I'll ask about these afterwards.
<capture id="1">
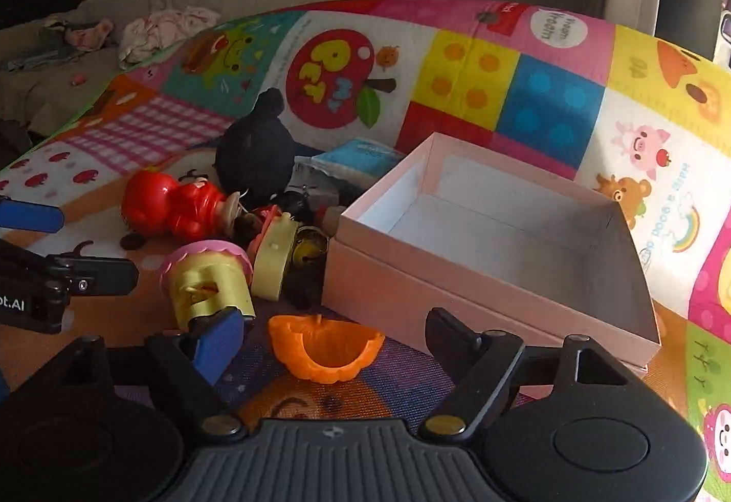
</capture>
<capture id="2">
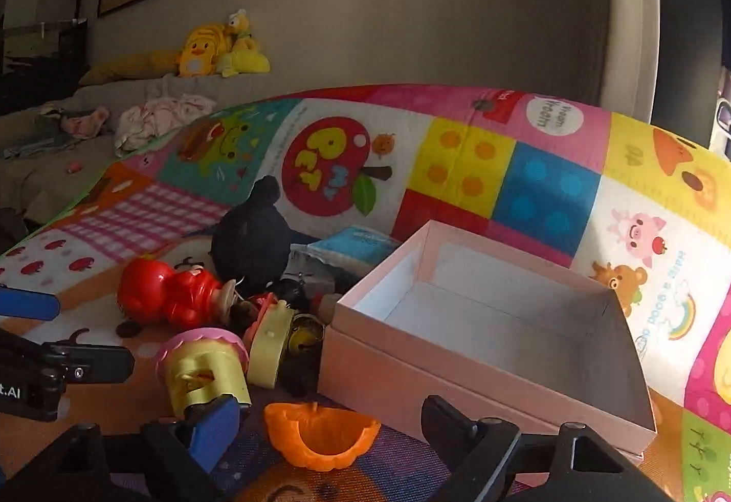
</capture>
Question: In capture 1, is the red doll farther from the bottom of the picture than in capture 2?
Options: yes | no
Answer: yes

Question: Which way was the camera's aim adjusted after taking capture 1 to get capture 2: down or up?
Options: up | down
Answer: up

